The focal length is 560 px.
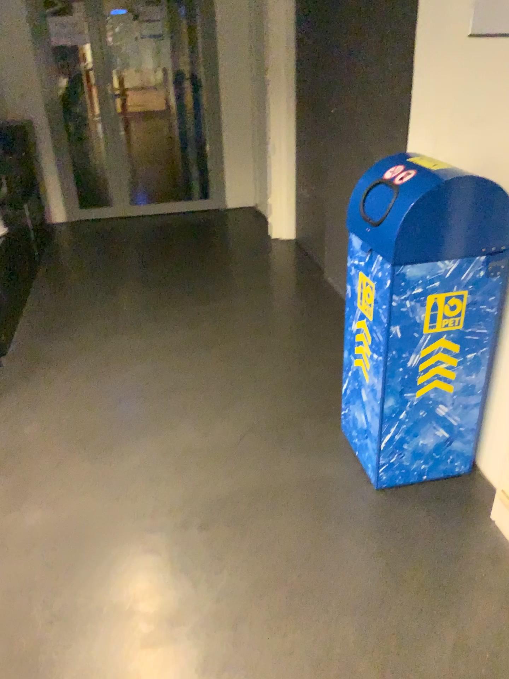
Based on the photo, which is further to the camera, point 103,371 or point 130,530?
point 103,371

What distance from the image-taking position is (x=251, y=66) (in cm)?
463

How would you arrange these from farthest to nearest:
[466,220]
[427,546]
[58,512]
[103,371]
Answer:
[103,371] → [58,512] → [427,546] → [466,220]

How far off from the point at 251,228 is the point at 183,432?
2.86 m

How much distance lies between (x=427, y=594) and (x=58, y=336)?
2329mm

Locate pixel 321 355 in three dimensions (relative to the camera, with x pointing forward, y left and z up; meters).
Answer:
(2.87, -0.34, -0.12)

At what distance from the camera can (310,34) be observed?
11.2 ft

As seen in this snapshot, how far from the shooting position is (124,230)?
16.3 feet

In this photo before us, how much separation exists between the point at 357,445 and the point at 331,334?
3.81ft

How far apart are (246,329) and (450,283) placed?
1.64 m

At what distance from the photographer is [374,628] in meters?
1.53

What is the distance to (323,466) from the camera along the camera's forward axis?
2.13 meters

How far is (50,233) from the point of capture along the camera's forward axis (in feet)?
16.0

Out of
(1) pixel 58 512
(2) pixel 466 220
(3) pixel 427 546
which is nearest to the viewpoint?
(2) pixel 466 220

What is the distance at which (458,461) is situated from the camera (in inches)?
79.5

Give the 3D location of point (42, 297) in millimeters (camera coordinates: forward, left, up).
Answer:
(3680, 1377, 229)

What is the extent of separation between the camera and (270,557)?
5.76ft

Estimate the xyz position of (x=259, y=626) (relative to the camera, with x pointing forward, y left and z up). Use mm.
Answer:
(1551, -18, -808)

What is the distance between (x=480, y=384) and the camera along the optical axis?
1.86m

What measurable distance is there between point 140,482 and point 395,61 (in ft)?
6.50

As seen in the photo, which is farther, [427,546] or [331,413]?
[331,413]

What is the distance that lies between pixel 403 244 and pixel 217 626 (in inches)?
46.6
